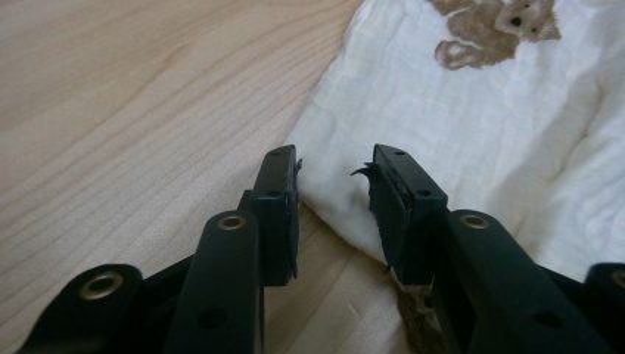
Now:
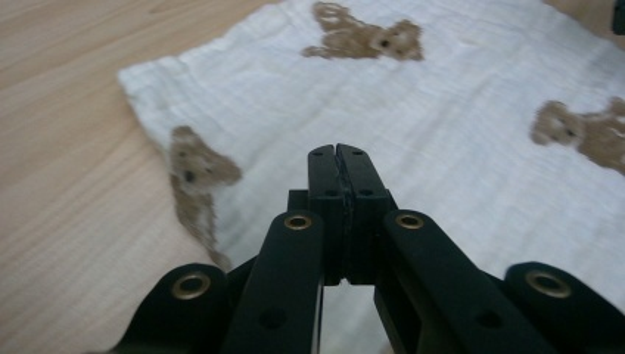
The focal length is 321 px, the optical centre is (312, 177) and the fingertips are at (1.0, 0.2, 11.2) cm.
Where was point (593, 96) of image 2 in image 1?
out of view
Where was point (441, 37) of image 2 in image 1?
[574, 2]
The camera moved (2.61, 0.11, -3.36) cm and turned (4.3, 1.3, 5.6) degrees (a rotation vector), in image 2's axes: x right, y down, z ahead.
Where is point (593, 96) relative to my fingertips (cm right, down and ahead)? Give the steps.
Match in image 1: out of view, so can't triangulate
Estimated depth ≈ 21.3 cm
Right of the camera ≈ 18.8 cm
Down from the camera ≈ -5.4 cm
From the fingertips = (right, down, depth) - fingertips = (18.8, -5.4, 21.3) - (1.0, 0.2, 11.2) = (17.8, -5.6, 10.1) cm
If I closed now, would that point be between the fingertips? no
